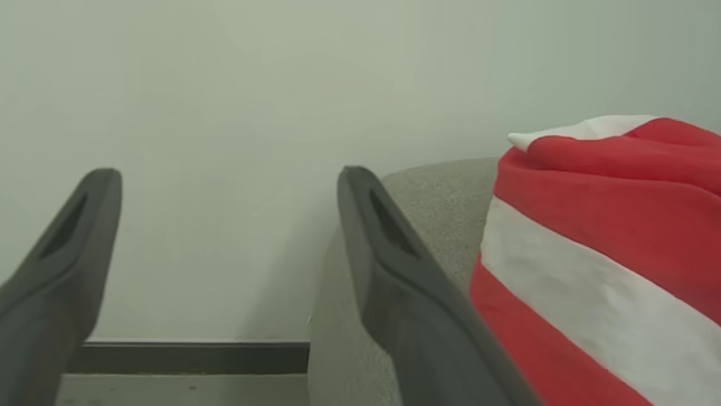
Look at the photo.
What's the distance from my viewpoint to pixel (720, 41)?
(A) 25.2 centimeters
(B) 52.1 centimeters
B
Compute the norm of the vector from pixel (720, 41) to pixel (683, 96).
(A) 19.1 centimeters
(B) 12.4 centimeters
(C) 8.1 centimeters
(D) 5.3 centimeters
D
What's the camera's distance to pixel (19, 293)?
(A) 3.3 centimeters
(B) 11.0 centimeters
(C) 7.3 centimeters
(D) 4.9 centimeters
C
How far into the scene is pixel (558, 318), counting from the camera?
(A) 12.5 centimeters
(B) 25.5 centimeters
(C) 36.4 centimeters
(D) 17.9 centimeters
B
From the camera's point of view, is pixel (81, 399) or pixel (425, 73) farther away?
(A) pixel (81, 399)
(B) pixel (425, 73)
A
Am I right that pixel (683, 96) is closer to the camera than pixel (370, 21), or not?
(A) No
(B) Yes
A
